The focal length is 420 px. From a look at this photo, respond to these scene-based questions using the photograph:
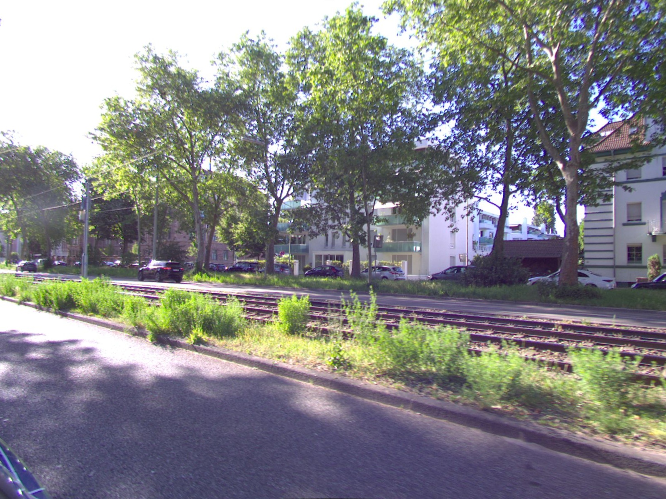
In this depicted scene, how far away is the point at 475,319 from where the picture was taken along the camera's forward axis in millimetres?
11322

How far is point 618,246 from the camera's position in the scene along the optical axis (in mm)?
33439

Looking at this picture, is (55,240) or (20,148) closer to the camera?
(20,148)

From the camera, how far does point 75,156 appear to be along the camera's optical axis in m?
58.9

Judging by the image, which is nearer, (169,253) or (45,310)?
(45,310)

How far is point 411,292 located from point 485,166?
10.4 meters

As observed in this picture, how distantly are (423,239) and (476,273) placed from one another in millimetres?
21542

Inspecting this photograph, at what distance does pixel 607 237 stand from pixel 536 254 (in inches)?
217

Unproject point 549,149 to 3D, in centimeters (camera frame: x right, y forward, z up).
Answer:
(1082, 2071, 484)

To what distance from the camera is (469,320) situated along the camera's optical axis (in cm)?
1131

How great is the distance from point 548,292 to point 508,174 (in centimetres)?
1013

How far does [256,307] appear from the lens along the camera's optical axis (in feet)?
45.9

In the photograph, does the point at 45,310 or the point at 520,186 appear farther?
the point at 520,186

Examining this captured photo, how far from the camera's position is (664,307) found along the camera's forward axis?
1484 cm

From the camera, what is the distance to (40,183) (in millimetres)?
58641

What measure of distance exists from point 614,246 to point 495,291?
20.6 m

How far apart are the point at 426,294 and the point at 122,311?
14.7 meters

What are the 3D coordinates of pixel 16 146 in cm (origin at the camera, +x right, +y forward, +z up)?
(-4990, 6537, 1585)

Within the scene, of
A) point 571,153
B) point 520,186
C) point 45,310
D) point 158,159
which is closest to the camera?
point 45,310

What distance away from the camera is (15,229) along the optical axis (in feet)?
236

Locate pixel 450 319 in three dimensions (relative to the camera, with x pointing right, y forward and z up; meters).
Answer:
(3.28, 11.59, -1.90)

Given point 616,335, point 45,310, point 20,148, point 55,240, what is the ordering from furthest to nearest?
point 55,240
point 20,148
point 45,310
point 616,335

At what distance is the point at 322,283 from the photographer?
26.5 m
